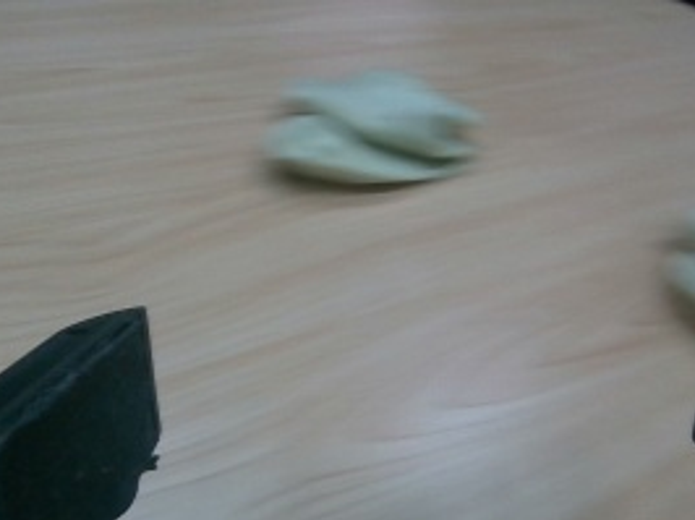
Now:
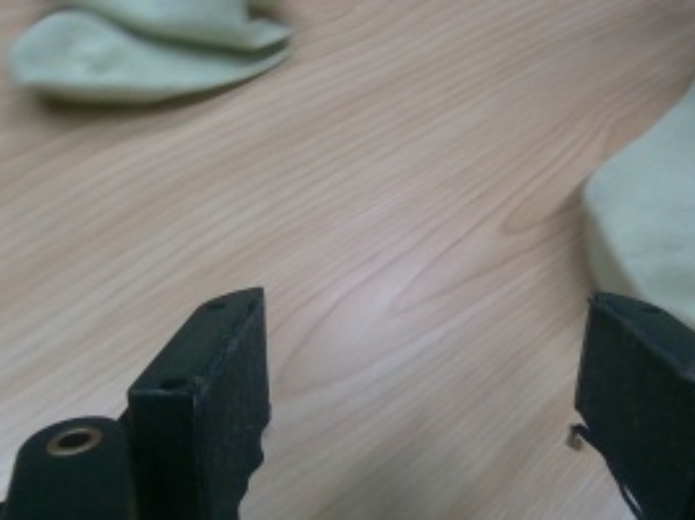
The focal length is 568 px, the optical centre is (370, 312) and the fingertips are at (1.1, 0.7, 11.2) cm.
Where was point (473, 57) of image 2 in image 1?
[615, 190]
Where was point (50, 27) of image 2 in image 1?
[299, 123]
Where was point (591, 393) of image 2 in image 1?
out of view
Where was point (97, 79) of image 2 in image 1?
[325, 162]
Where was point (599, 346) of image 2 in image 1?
out of view
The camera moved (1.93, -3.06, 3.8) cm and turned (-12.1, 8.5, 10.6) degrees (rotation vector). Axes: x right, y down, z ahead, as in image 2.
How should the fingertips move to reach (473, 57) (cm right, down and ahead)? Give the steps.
In image 1: (615, 190)
Lens distortion: small
Without the rotation = (615, 190) rotated by (12.1, -8.5, -10.6) degrees = (497, 29)
Disparity in y = 29 − 57 = -28 px
Pixels from centre = 29 − 312 = -283 px
Depth = (focal length × move down − pixels from centre × move ahead) ÷ disparity = (568 × (-3.06) − (-283) × 3.8) ÷ (-28) = (-1738.08 − (-1075.4)) ÷ (-28) = -662.68 ÷ (-28) = 23.7 cm
Right of the camera = (x − centre x) × depth ÷ focal length = (473 − 370) × 23.7 ÷ 568 = 4.3 cm
Down from the camera = (y − centre y) × depth ÷ focal length = (57 − 312) × 23.7 ÷ 568 = -10.6 cm
Offset = (right, down, depth) − fingertips = (4.3, -10.6, 23.7) − (1.1, 0.7, 11.2) = (3.2, -11.3, 12.5) cm
If I closed now, would that point be between the fingertips? no
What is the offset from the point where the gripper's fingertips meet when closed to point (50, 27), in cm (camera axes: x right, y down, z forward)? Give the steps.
In image 1: (299, 123)
Lens distortion: small
Without the rotation = (299, 123) rotated by (12.1, -8.5, -10.6) degrees = (149, -5)
Disparity in x = 149 − 50 = 99 px
Pixels from centre = 149 − 370 = -221 px
Depth = (focal length × move right − pixels from centre × move ahead) ÷ disparity = (568 × 1.93 − (-221) × 3.8) ÷ 99 = (1096.24 − (-839.8)) ÷ 99 = 1936.04 ÷ 99 = 19.6 cm
Right of the camera ≈ -11.2 cm
Down from the camera ≈ -10.0 cm
Offset = (right, down, depth) − fingertips = (-11.2, -10.0, 19.6) − (1.1, 0.7, 11.2) = (-12.3, -10.7, 8.4) cm
If I closed now, would that point be between the fingertips? no
